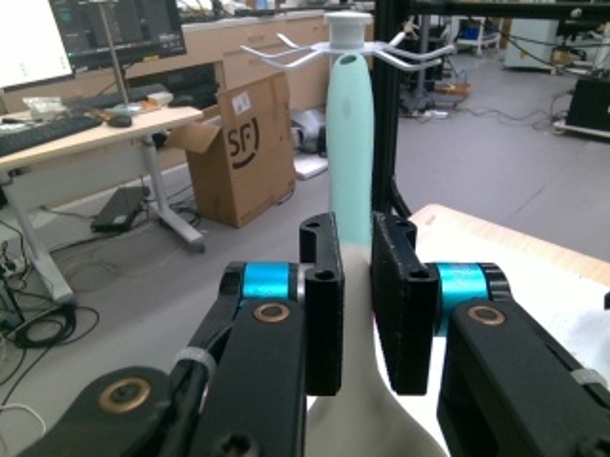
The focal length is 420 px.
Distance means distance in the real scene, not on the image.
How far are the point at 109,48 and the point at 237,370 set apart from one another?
1943 millimetres

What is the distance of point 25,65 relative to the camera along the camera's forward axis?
1.497m

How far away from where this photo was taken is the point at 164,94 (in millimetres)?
1784

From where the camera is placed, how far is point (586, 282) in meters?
0.682

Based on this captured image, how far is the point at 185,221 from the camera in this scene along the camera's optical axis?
2.060 metres

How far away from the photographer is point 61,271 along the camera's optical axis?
6.072 ft

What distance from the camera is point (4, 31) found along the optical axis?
4.652 feet

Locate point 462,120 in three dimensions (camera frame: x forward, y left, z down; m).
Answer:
(3.548, -1.366, -0.934)

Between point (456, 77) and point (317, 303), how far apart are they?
17.534ft

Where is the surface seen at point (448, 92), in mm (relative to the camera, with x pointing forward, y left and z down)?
(4276, -1507, -1424)

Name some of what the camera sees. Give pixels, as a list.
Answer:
- utensil [349, 143]

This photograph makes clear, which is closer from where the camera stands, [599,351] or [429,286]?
[429,286]

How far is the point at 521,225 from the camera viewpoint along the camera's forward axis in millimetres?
2067

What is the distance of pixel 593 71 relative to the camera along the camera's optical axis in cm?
304.5

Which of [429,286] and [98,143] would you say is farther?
[98,143]

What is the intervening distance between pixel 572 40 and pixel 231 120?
4661 mm

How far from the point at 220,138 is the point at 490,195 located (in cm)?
155.4

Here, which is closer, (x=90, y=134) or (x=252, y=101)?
(x=90, y=134)
